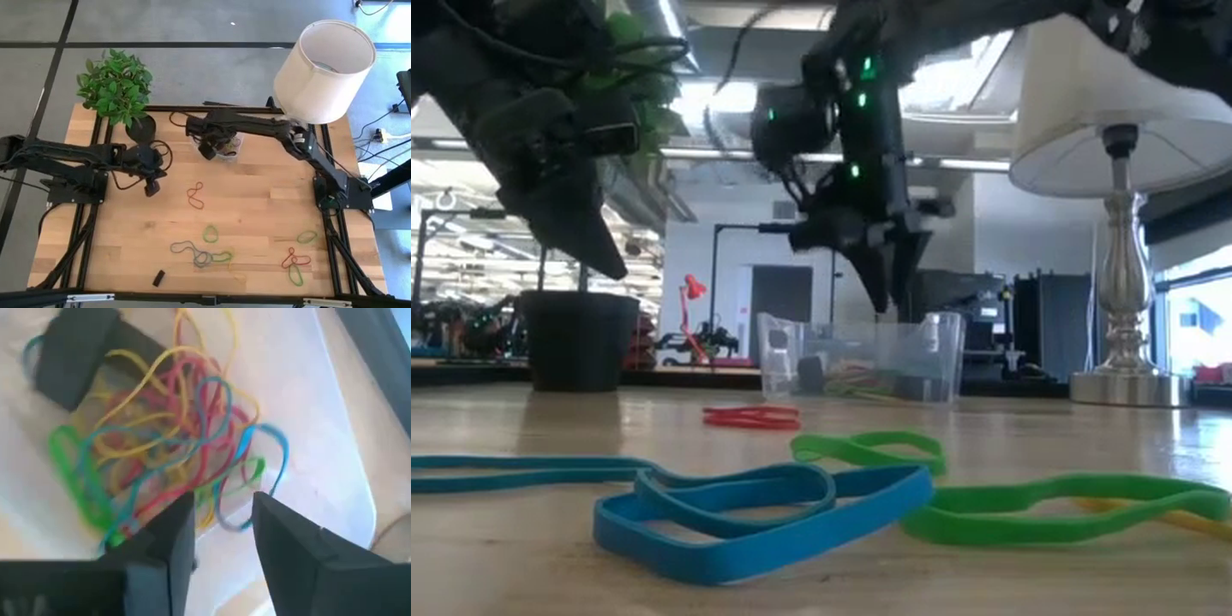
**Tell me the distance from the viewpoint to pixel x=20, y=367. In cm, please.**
13

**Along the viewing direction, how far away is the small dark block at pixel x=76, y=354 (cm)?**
12

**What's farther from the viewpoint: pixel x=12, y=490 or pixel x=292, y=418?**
pixel x=292, y=418

